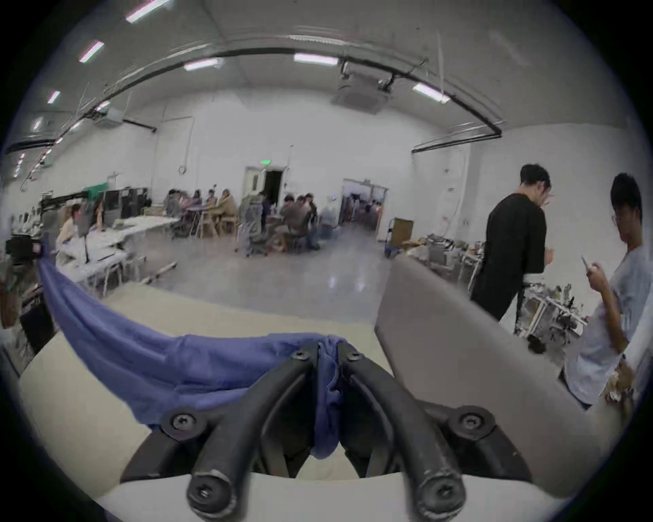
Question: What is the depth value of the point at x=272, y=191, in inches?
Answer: It's about 248.5 inches away.

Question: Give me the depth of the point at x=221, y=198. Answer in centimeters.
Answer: It's about 491.3 centimeters away.

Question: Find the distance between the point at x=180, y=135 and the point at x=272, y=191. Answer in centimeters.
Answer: I get 469.1 centimeters.

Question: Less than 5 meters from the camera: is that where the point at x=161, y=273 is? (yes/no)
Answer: Yes.

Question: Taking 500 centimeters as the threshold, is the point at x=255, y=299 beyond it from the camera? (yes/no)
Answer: No.

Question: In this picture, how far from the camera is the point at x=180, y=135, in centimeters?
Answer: Maybe 499.1 centimeters.

